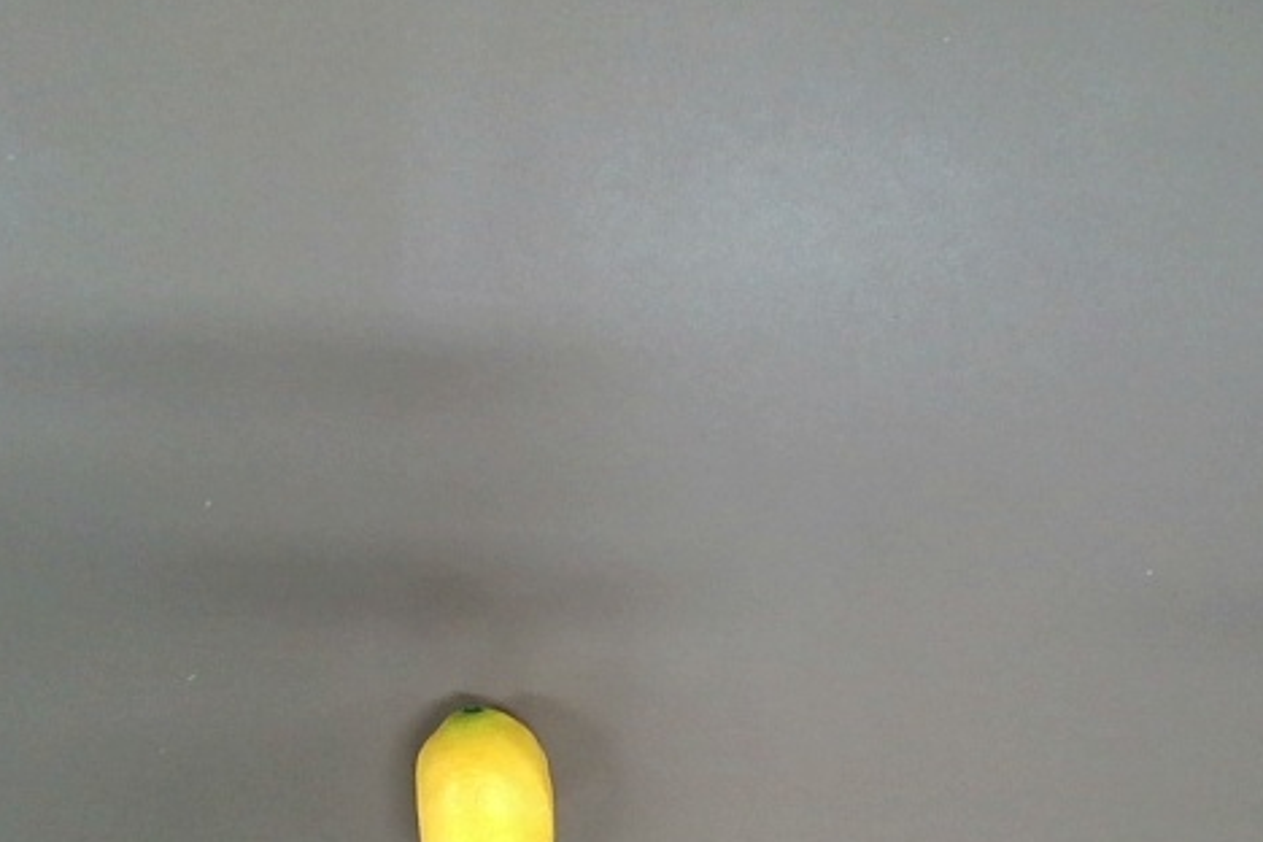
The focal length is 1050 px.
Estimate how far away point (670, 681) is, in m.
0.505
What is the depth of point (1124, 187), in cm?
46.7
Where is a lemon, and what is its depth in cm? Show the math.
Location: (484, 789)
Edge pixels: (416, 801), (551, 801)
Apparent size = 551 − 416 = 135 px
Real size ≈ 6.0 cm
Depth = focal length × real size ÷ apparent size = 1050 × 6.0 ÷ 135 = 46.7 cm
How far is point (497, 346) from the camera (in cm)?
45.8
